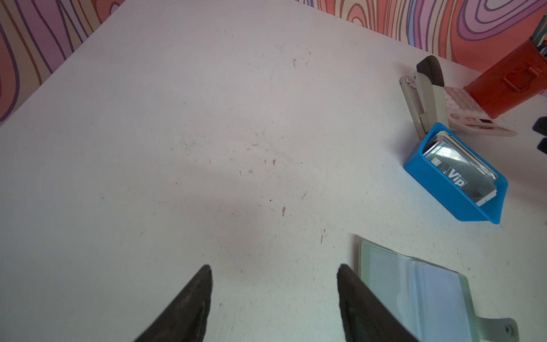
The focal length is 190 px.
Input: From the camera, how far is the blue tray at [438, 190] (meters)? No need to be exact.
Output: Roughly 0.29 meters.
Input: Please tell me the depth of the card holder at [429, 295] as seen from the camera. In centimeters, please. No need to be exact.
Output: It's 23 centimeters away.
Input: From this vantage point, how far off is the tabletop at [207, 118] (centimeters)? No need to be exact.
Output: Around 27 centimeters.
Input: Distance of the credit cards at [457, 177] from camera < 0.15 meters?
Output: no
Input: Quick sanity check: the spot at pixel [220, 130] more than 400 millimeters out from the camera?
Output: no
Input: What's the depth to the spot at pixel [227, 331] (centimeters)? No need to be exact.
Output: Somewhere near 18 centimeters.
